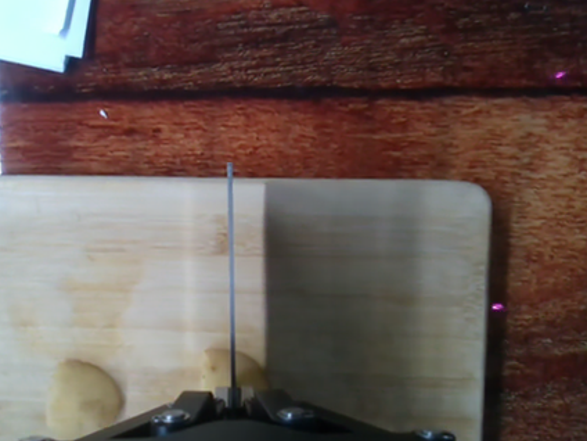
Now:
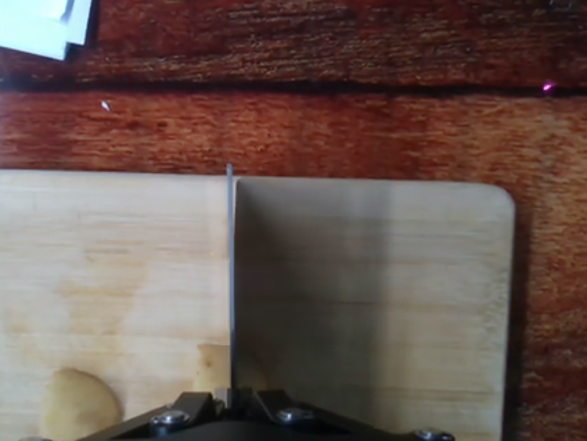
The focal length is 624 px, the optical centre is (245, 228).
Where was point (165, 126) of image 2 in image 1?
[159, 132]
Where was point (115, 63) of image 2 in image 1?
[112, 73]
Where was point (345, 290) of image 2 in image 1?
[330, 284]
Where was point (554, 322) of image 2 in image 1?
[533, 312]
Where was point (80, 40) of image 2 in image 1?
[79, 53]
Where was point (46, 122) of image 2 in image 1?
[48, 130]
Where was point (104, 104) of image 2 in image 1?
[102, 112]
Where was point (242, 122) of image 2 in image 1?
[232, 127]
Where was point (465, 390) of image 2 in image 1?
[446, 378]
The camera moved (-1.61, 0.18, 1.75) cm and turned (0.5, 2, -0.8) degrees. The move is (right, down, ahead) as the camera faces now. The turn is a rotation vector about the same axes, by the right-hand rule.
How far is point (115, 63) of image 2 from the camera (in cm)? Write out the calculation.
Same point in image 1: (112, 73)
Lens distortion: small
With the camera's turn undone = (112, 73) rotated by (-0.5, -2, 0.8) degrees = (92, 76)
Disparity in x = 92 - 115 = -23 px
Pixels from centre = 92 - 245 = -153 px
Depth = (focal length * move right - pixels from centre * move ahead) / disparity = (624 * (-1.61) - (-153) * 1.75) / (-23) = (-1004.64 - (-267.75)) / (-23) = -736.89 / (-23) = 32.0 cm
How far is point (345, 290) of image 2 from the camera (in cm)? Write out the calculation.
Same point in image 1: (330, 284)
Lens distortion: small
With the camera's turn undone = (330, 284) rotated by (-0.5, -2, 0.8) degrees = (307, 290)
Disparity in x = 307 - 345 = -38 px
Pixels from centre = 307 - 245 = 62 px
Depth = (focal length * move right - pixels from centre * move ahead) / disparity = (624 * (-1.61) - 62 * 1.75) / (-38) = (-1004.64 - 108.5) / (-38) = -1113.14 / (-38) = 29.3 cm
